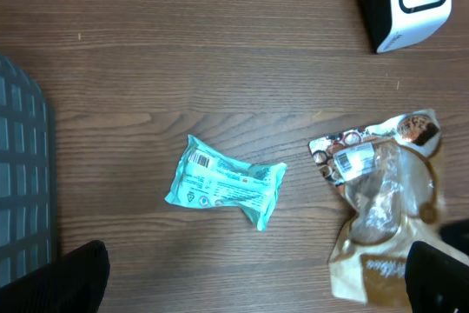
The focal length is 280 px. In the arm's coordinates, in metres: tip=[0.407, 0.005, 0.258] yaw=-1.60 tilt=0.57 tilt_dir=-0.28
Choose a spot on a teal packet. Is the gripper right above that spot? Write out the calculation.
Teal packet: at (218, 182)
Where the gripper would land: (219, 205)
Gap right in the picture ~ -0.002 m
Gap up in the picture ~ 0.027 m
Picture right, in the arm's axes = (cos(yaw), sin(yaw)) = (cos(-1.60), sin(-1.60)) = (-0.029, -1.000)
Picture up, in the arm's axes = (-sin(yaw), cos(yaw)) = (1.000, -0.029)
Move = gap right * picture right + gap up * picture up = -0.002 * (-0.029, -1.000) + 0.027 * (1.000, -0.029) = (0.027, 0.001) m
New position = tip + move = (0.407, 0.005) + (0.027, 0.001) = (0.434, 0.006) m
Distance to move = sqrt(0.027**2 + 0.001**2) = 0.027 m
Lined up (within 0.02 m)? 0.027 >= 0.02, so no
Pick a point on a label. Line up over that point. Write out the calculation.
Label: at (354, 157)
Where the gripper would land: (219, 205)
Gap right in the picture ~ 0.185 m
Gap up in the picture ~ 0.063 m
Picture right, in the arm's axes = (cos(yaw), sin(yaw)) = (cos(-1.60), sin(-1.60)) = (-0.029, -1.000)
Picture up, in the arm's axes = (-sin(yaw), cos(yaw)) = (1.000, -0.029)
Move = gap right * picture right + gap up * picture up = 0.185 * (-0.029, -1.000) + 0.063 * (1.000, -0.029) = (0.058, -0.187) m
New position = tip + move = (0.407, 0.005) + (0.058, -0.187) = (0.465, -0.182) m
Distance to move = sqrt(0.058**2 + (-0.187)**2) = 0.196 m
Lined up to begin with (within 0.02 m)? 0.196 >= 0.02, so no
